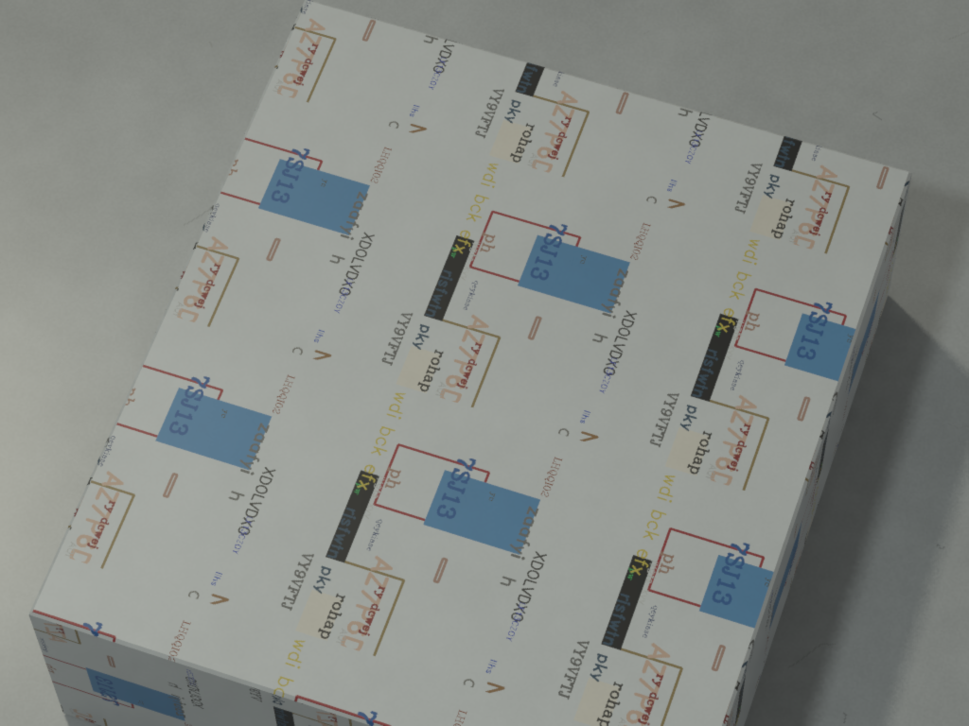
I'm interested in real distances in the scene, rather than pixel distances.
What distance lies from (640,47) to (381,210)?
0.418 feet

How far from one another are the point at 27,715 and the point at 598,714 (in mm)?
155

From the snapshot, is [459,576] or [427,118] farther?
[427,118]

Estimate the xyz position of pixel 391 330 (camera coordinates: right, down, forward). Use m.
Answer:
(-0.022, -0.008, 0.782)

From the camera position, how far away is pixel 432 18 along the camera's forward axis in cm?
89.9

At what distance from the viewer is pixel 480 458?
766mm

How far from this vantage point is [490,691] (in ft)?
2.42

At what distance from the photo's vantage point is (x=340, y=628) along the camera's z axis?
0.75 meters

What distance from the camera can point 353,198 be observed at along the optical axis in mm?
800

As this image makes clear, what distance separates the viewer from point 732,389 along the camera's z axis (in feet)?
2.54

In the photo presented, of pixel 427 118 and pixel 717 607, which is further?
pixel 427 118

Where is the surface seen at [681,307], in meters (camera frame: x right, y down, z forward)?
(0.047, -0.013, 0.784)

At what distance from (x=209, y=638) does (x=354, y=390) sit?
0.07 metres

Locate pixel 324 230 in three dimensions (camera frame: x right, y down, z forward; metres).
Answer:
(-0.039, -0.032, 0.795)

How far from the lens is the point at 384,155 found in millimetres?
805

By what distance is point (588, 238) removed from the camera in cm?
79.3

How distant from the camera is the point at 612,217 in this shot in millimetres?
796

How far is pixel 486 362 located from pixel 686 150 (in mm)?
77

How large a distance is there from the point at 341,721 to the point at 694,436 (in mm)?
108

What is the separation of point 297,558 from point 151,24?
20.6 cm
